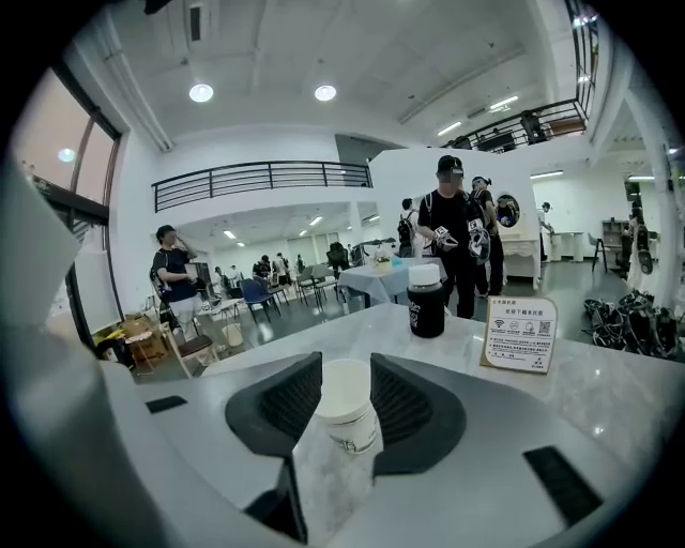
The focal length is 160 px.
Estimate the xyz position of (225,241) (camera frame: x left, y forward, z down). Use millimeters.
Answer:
(3956, 4547, -1153)

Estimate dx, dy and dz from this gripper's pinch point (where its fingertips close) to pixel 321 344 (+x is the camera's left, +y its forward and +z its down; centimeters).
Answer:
(5.4, 28.9, 12.2)

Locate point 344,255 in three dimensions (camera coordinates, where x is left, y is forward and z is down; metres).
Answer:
(0.031, 3.615, -0.474)

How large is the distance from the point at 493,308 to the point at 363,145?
643.1 cm

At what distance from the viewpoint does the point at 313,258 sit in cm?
552.9

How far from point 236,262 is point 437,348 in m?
5.906

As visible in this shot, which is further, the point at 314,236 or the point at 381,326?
the point at 314,236

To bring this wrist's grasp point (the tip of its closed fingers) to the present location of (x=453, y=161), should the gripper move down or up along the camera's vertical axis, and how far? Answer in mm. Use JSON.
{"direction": "up", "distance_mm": 855}

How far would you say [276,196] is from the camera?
3.566 metres

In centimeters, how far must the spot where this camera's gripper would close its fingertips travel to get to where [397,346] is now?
27.3

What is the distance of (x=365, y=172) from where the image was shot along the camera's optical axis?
183.11 inches

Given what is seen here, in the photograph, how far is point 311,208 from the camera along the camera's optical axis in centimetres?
426.4

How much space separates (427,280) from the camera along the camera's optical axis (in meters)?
0.321

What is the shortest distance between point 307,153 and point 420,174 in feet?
10.236

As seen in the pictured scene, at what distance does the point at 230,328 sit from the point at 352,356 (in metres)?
2.276

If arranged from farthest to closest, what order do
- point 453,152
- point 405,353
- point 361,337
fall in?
point 453,152 > point 361,337 > point 405,353

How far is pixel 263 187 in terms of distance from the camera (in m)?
3.488

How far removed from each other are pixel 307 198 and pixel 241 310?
336.4cm

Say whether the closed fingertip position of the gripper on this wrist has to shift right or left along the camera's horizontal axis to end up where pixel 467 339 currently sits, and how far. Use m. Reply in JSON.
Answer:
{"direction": "right", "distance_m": 0.264}

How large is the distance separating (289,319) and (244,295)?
2.990 feet

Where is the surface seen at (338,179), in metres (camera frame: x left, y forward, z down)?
(0.197, 4.315, -2.846)

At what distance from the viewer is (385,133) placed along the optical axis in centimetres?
468.3

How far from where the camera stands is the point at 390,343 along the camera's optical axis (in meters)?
0.347

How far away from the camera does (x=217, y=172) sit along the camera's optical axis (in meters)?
2.974

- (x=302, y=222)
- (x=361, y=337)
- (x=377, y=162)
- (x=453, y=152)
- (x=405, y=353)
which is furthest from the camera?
(x=302, y=222)

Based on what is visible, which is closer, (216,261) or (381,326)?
(381,326)

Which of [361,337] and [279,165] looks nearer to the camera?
[361,337]
